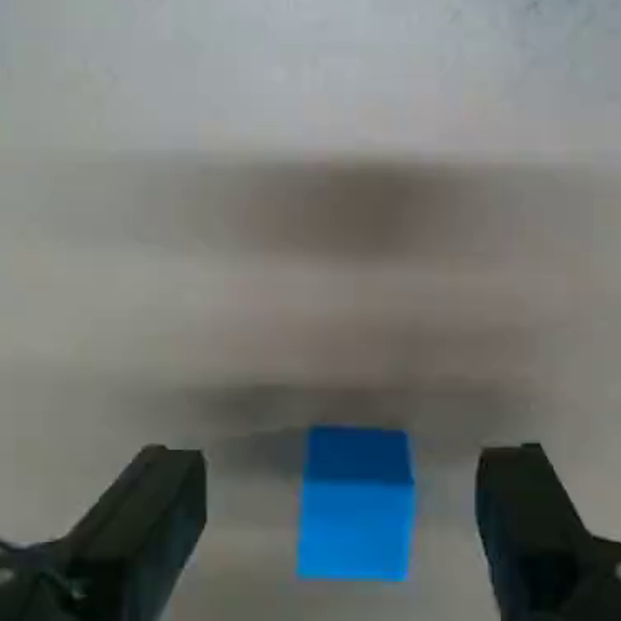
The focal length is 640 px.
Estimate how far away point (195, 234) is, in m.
0.208
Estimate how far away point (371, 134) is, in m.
0.203
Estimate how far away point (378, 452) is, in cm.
21.4
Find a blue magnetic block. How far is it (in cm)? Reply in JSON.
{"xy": [354, 499], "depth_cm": 19.5}
